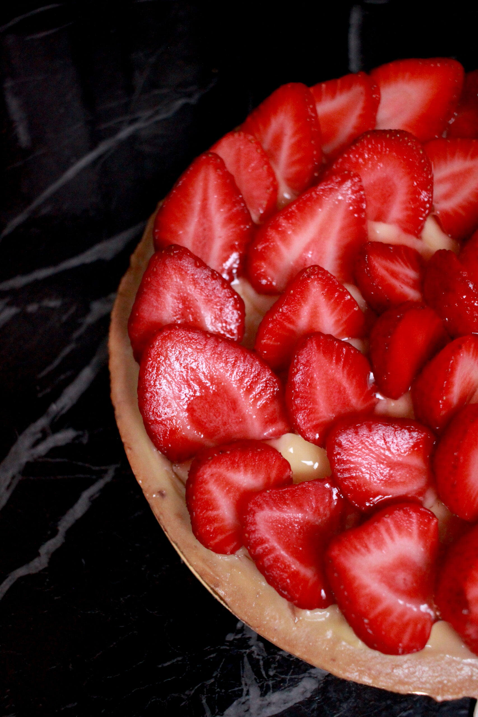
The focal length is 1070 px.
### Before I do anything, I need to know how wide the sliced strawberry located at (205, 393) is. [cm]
3.4cm.

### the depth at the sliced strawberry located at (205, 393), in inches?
11.6in.

